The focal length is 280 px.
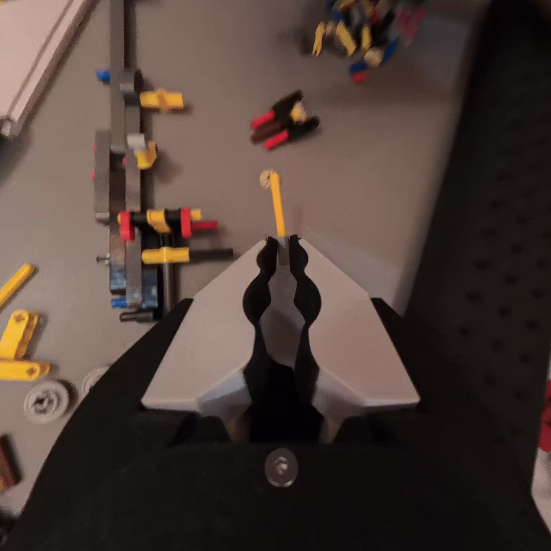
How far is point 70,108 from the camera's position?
166 millimetres

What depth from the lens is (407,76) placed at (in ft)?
0.686

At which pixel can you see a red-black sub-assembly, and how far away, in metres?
[283,121], 0.177 metres

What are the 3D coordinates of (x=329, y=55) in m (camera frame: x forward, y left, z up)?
(0.201, -0.041, 0.161)

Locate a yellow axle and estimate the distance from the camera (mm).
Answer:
(276, 205), 156 mm

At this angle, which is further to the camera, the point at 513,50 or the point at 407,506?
the point at 513,50

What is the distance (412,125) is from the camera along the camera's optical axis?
0.202 meters

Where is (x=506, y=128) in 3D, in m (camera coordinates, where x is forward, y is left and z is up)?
(0.190, -0.164, 0.104)

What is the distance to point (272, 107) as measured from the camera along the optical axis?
17.8 cm

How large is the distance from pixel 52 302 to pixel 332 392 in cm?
15.3

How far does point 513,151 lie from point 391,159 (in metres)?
0.084

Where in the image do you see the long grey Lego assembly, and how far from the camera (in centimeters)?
(124, 158), 16.2 centimeters

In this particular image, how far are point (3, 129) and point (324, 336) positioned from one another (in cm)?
19.6

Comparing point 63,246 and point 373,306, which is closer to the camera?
point 373,306

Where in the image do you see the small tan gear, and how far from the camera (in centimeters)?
(267,178), 17.8 centimeters

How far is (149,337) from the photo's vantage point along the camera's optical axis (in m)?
0.082

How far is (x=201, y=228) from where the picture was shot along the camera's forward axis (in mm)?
164

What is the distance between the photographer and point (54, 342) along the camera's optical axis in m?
0.146

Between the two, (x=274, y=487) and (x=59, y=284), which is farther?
(x=59, y=284)

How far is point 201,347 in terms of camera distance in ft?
0.260

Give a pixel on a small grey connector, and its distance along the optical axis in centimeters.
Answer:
(284, 251), 15.0 centimeters

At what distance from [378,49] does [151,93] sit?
0.168 m
